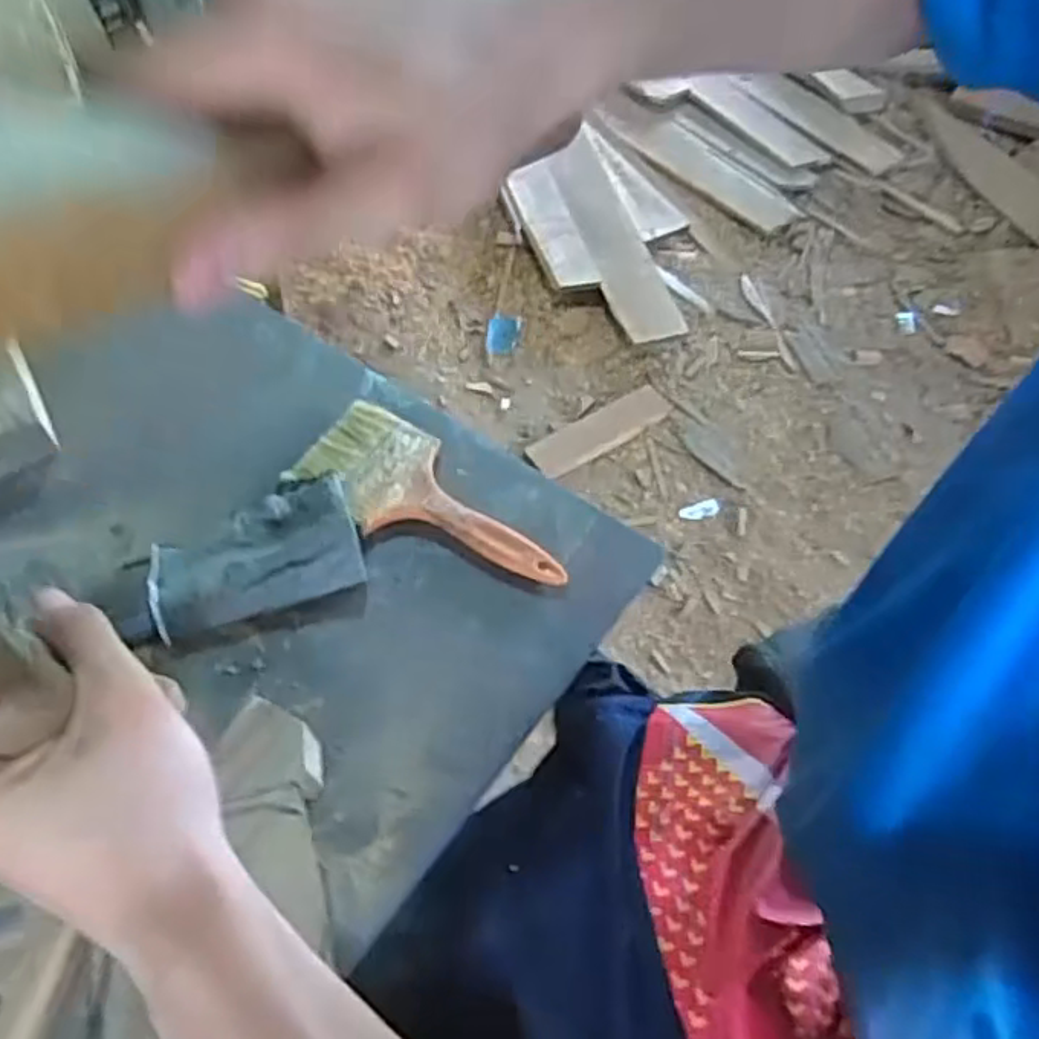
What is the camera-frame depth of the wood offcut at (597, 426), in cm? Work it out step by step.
Edge pixels: (534, 466), (665, 398)
Actual span across the line of sight ≈ 27.9 cm
Apparent span = √((665 - 534)² + (466 - 398)²) = 148 px
Focal length ≈ 860 px
Depth = focal length × actual span / apparent span = 860 × 27.9 / 148 = 162.1 cm
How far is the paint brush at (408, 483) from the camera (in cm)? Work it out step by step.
Edge pixels: (332, 424), (562, 587)
Actual span across the line of sight ≈ 18.5 cm
Apparent span = √((562 - 332)² + (587 - 424)²) = 282 px
Depth = focal length × actual span / apparent span = 860 × 18.5 / 282 = 56.4 cm
